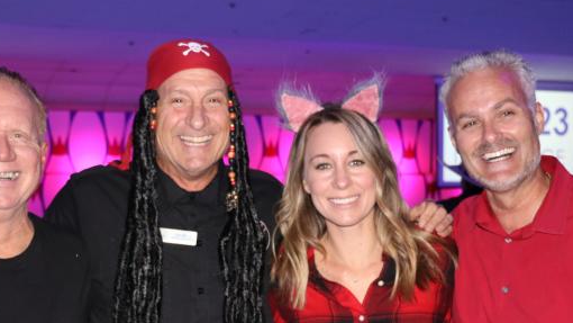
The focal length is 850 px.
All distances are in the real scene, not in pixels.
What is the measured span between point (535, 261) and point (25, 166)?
1.17 meters

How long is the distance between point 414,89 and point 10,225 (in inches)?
448

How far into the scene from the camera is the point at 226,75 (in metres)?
2.40

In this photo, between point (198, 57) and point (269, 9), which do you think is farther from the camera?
point (269, 9)

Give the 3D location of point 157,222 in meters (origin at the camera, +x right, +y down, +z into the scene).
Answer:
(-0.33, 0.16, 2.17)

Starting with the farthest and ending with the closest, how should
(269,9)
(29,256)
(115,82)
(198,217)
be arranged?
(115,82) > (269,9) > (198,217) > (29,256)

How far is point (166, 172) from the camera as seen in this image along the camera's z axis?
2302 mm

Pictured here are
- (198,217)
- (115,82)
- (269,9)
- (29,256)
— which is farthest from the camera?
(115,82)

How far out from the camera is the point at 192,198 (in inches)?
89.6

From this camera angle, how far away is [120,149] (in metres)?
12.2

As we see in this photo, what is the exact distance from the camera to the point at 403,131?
45.8 ft

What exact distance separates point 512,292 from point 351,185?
0.47m

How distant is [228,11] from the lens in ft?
23.2

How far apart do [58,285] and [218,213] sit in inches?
21.8

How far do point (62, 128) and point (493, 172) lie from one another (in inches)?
409

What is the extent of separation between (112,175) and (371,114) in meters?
0.74

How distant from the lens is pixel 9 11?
22.7ft

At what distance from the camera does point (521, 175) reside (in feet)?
6.77

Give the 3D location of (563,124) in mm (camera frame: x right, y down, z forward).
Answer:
(4106, -545, 12766)

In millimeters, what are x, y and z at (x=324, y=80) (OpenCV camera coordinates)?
(520, -1120, 11878)

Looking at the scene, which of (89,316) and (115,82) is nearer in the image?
(89,316)

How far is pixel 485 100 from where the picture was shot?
83.8 inches

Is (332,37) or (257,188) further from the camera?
(332,37)
